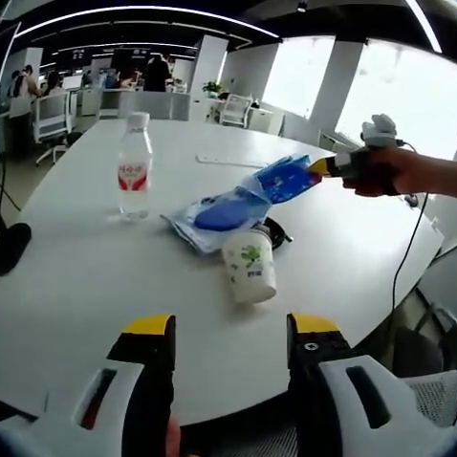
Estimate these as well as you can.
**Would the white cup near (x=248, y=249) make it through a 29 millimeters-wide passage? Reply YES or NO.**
NO

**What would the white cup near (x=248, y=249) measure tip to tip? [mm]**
91 millimeters

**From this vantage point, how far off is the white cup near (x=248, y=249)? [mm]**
243 millimeters

